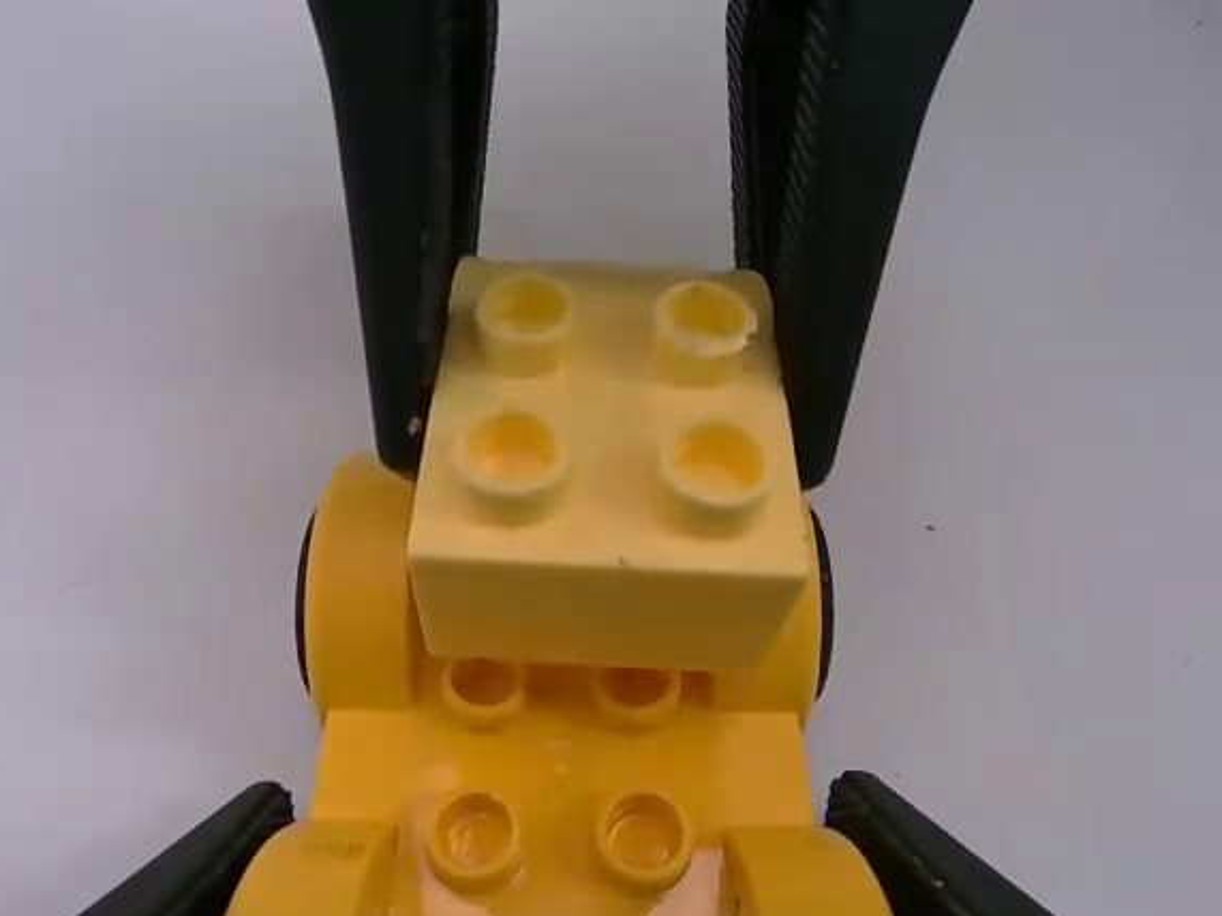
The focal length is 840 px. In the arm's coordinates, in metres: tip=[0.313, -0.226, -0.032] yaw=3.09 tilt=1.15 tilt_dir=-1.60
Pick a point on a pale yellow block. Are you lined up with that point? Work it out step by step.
Pale yellow block: pixel (613, 587)
Where the gripper would land, going straight down: (559, 824)
Gap right in the picture ≈ 0.008 m
Gap up in the picture ≈ 0.006 m
Picture right, in the arm's axes = (cos(yaw), sin(yaw)) = (cos(3.09), sin(3.09)) = (-0.999, 0.052)
Picture up, in the arm's axes = (-sin(yaw), cos(yaw)) = (-0.052, -0.999)
Move = gap right · picture right + gap up · picture up = 0.008 · (-0.999, 0.052) + 0.006 · (-0.052, -0.999) = (-0.008, -0.006) m
Goal = tip + move = (0.313, -0.226) + (-0.008, -0.006) = (0.305, -0.232) m
Length of the move = √((-0.008)² + (-0.006)²) = 0.010 m
Lined up (within 0.02 m)? 0.010 < 0.02, so yes
